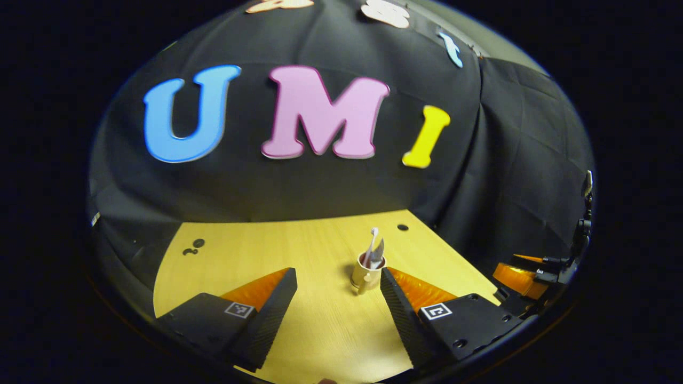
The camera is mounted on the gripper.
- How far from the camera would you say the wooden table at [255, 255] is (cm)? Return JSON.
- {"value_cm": 50.2}
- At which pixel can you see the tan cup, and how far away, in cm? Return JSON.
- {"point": [366, 272], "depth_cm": 37.6}
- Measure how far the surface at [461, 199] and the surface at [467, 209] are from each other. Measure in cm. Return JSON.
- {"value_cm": 9.5}
